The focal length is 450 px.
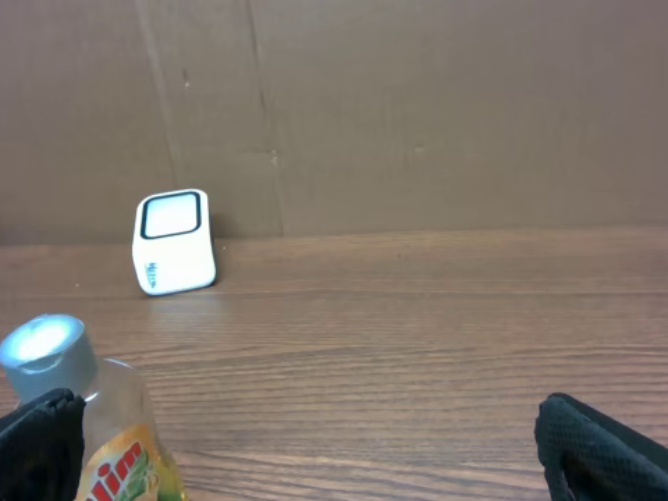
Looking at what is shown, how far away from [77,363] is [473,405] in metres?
0.268

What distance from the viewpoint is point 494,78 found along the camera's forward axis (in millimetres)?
534

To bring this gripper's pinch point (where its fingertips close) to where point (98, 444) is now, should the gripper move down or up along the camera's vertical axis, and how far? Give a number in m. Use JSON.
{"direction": "down", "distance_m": 0.051}

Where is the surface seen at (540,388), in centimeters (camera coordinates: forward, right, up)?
(34.5, 15.7, -10.5)

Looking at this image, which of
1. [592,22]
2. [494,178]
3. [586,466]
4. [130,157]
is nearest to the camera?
[586,466]

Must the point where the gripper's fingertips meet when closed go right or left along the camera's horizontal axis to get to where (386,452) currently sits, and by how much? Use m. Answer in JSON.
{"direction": "right", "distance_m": 0.038}

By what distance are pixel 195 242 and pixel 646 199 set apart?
1.828ft

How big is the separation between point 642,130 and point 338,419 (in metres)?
0.492

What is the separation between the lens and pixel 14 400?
1.259 ft

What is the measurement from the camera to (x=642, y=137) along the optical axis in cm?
54.1

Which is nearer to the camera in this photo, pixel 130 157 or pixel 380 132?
pixel 380 132

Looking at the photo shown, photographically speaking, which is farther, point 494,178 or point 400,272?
point 494,178

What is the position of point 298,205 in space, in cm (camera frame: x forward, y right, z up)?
(63.8, -5.0, 6.4)

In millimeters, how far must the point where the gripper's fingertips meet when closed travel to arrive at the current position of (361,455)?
236

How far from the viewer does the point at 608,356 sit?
0.371m

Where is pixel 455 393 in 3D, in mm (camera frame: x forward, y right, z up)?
(350, 93, -110)

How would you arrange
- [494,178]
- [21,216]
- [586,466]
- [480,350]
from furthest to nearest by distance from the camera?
1. [21,216]
2. [494,178]
3. [480,350]
4. [586,466]

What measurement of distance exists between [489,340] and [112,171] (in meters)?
0.563

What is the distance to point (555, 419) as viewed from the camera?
0.089 meters

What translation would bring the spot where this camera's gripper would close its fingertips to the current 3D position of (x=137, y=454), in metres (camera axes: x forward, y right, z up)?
(0.115, -0.090, -0.062)

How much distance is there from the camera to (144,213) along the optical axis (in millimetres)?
552

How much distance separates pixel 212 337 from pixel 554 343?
0.314m

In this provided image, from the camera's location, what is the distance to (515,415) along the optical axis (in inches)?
12.81

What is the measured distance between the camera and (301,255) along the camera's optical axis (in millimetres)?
593

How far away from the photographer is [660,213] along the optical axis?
1.895 ft

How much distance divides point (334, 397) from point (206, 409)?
4.01 inches

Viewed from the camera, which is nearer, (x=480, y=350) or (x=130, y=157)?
(x=480, y=350)
